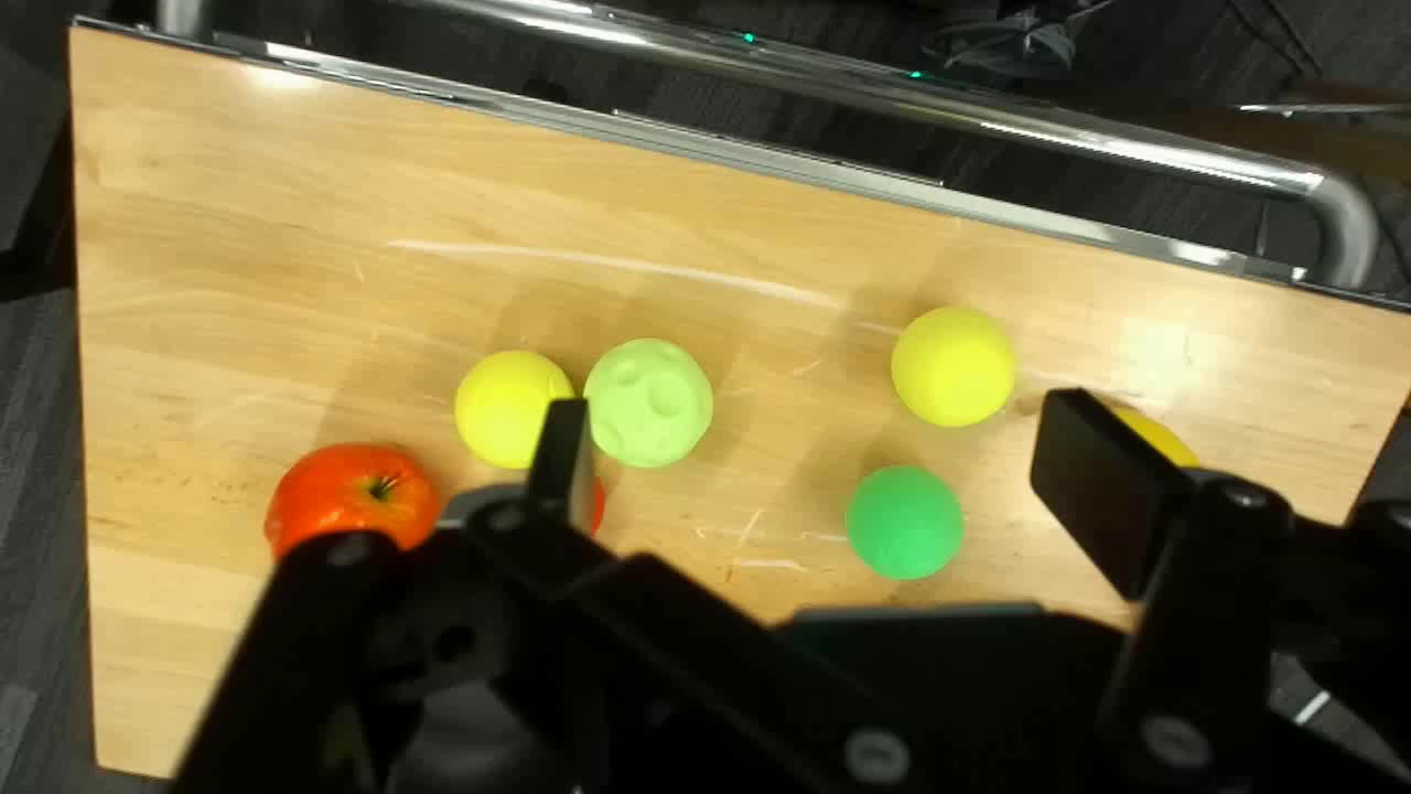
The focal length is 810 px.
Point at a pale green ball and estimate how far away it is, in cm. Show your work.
Pixel: (649, 401)
Edges: (637, 339), (663, 467)
Size in the image = sqrt((663 - 637)**2 + (467 - 339)**2) = 131 px
True size ~ 6.5 cm
Distance = focal length * true size / size in the image = 810 * 6.5 / 131 = 40.2 cm
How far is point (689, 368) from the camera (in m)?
0.397
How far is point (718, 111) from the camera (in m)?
1.126
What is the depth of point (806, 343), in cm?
42.4
